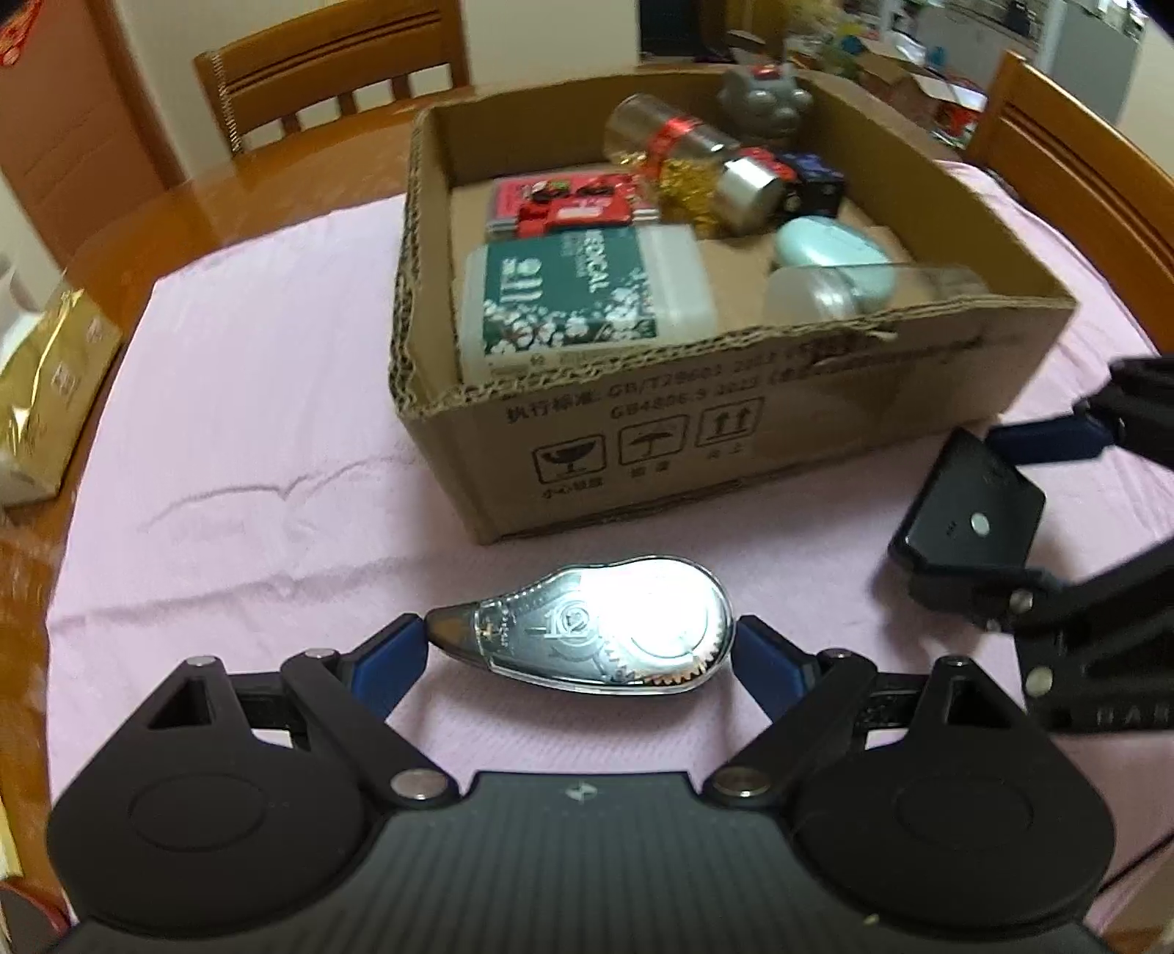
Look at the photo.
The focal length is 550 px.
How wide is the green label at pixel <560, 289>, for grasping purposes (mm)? 54
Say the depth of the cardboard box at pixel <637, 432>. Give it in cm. 14.9
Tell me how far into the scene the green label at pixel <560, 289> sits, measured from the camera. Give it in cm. 17.0
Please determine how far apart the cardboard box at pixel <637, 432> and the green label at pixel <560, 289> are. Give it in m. 0.058
